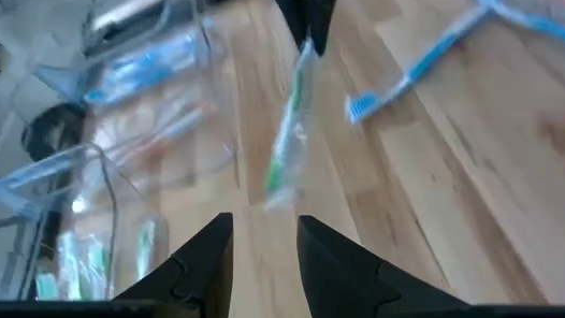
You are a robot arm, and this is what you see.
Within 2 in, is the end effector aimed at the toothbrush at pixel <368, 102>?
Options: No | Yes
No
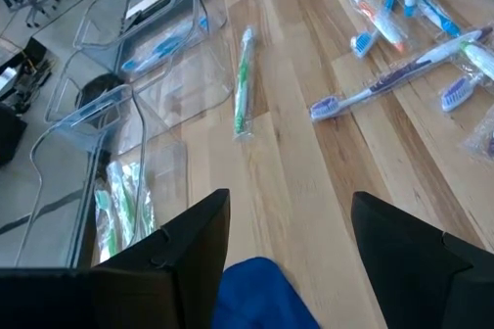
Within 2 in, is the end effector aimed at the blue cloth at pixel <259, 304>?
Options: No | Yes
No
